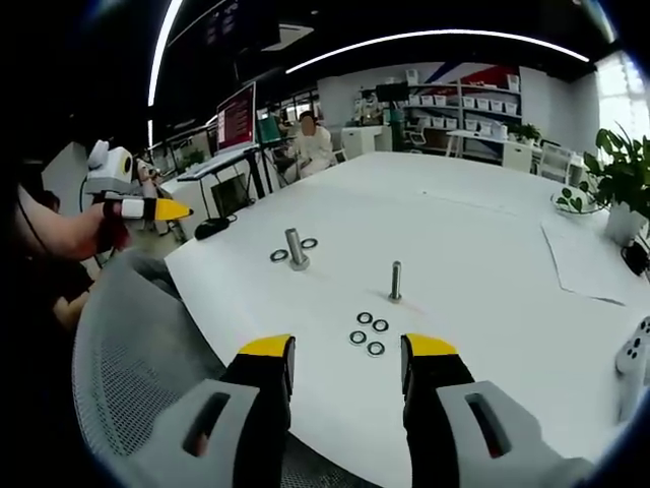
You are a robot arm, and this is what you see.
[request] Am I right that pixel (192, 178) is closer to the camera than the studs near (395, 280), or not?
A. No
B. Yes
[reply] A. No
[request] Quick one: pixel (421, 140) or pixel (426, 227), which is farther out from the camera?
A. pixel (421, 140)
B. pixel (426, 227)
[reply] A. pixel (421, 140)
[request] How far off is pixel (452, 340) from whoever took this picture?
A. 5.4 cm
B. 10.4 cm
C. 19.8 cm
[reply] C. 19.8 cm
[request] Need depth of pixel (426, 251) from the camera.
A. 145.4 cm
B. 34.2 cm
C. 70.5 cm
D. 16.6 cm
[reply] B. 34.2 cm
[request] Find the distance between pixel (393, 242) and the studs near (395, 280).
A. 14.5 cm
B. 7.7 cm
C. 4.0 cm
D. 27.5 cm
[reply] A. 14.5 cm
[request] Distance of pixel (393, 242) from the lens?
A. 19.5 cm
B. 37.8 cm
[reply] B. 37.8 cm
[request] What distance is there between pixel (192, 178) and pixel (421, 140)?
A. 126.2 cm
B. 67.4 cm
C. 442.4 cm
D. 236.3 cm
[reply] C. 442.4 cm
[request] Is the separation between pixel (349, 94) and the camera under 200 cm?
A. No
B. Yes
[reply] A. No
